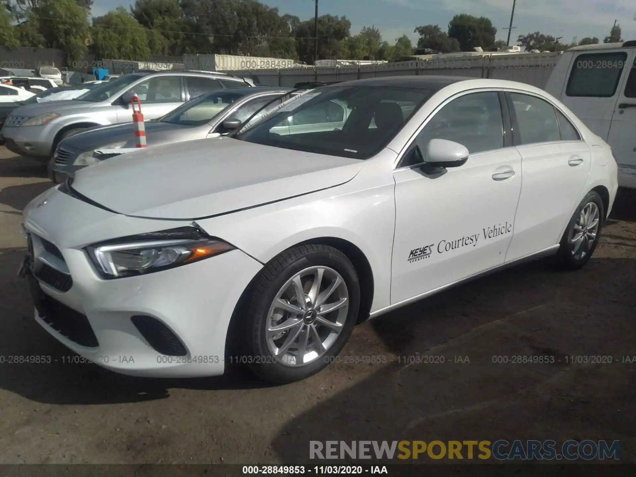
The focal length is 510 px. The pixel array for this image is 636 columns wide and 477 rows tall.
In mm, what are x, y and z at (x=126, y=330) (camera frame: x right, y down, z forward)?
(-853, 408, 2273)

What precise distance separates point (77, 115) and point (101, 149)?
261 cm

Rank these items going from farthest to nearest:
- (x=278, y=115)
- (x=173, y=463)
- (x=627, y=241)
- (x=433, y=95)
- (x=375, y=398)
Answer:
(x=627, y=241) → (x=278, y=115) → (x=433, y=95) → (x=375, y=398) → (x=173, y=463)

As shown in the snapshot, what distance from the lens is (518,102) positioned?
3.80 m

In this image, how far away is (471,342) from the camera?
11.0 feet

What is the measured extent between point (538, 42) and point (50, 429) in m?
73.3

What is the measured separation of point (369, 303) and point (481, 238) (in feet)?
3.26

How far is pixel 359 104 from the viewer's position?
3.60 meters

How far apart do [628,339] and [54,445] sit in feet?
11.5

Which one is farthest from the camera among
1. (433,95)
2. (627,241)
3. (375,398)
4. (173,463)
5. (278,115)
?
(627,241)

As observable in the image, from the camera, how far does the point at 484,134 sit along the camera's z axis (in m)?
3.54

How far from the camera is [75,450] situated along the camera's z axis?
230 cm

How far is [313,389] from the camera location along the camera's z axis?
2.78 meters

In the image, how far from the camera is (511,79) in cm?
1421

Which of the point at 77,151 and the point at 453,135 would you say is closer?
the point at 453,135

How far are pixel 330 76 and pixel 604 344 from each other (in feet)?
70.1

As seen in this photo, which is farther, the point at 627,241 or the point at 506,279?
the point at 627,241

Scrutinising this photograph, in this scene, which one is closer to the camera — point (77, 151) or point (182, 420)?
point (182, 420)

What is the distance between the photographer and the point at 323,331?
2.88m

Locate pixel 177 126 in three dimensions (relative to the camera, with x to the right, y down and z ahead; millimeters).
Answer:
(-1772, -1417, 6438)

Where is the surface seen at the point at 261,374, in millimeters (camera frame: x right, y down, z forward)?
(-293, 703, 2635)

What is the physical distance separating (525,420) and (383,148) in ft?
5.42

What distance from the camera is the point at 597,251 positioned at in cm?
520
